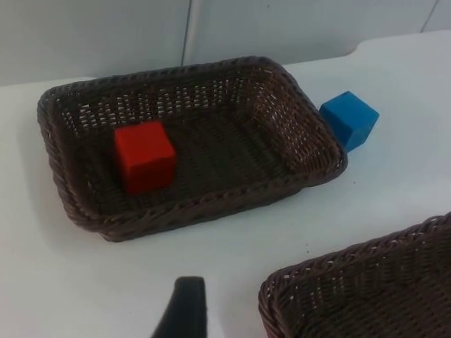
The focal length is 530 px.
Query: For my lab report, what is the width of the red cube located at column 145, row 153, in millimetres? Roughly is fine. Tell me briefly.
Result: Around 57 mm, I'd say.
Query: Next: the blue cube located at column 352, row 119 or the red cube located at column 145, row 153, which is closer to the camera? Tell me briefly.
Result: The nearer one is the red cube.
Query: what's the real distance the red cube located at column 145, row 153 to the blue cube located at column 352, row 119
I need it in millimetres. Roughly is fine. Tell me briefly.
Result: About 255 mm, straight-line.
